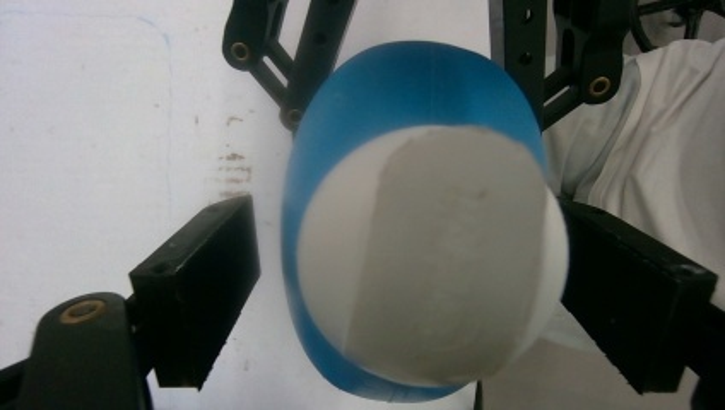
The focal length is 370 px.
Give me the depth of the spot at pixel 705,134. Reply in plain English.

In camera coordinates, the spot at pixel 705,134 has a depth of 38.0 centimetres.

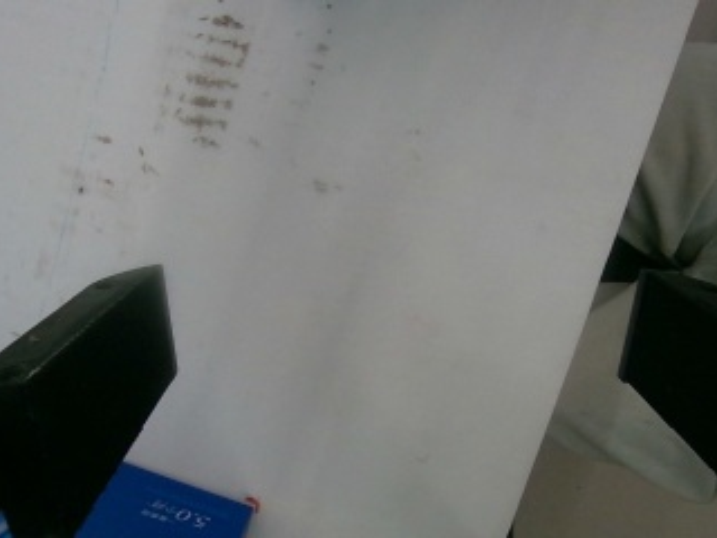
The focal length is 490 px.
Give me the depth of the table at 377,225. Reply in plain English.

In camera coordinates, the table at 377,225 has a depth of 26.9 centimetres.

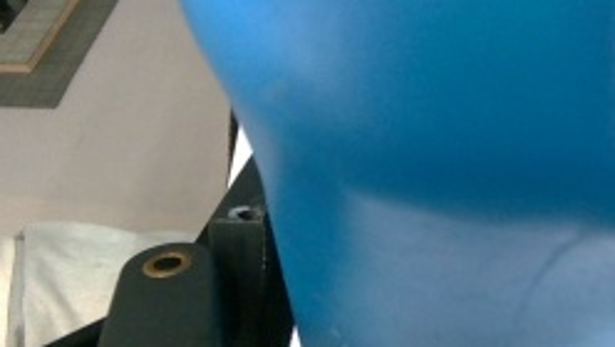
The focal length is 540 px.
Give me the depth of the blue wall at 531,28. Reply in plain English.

In camera coordinates, the blue wall at 531,28 has a depth of 3.8 centimetres.

